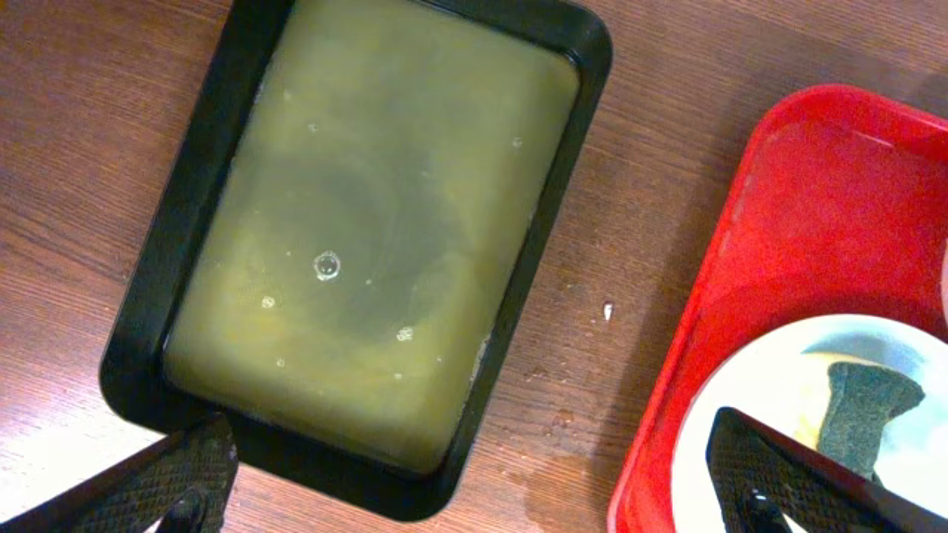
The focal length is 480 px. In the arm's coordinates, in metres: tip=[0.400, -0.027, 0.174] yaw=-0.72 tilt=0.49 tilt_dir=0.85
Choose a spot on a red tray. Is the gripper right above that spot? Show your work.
Red tray: pixel (827, 246)
Going straight down, the gripper lands at: (473, 337)
Gap right in the picture ≈ 0.203 m
Gap up in the picture ≈ 0.055 m
Picture right, in the arm's axes = (cos(yaw), sin(yaw)) = (cos(-0.72), sin(-0.72)) = (0.752, -0.659)
Picture up, in the arm's axes = (-sin(yaw), cos(yaw)) = (0.659, 0.752)
Move = gap right * picture right + gap up * picture up = 0.203 * (0.752, -0.659) + 0.055 * (0.659, 0.752) = (0.189, -0.092) m
Target = tip + move = (0.400, -0.027) + (0.189, -0.092) = (0.589, -0.119) m
Length of the move = sqrt(0.189^2 + (-0.092)^2) = 0.210 m
Lined up (within 0.02 m)? 0.210 >= 0.02, so no
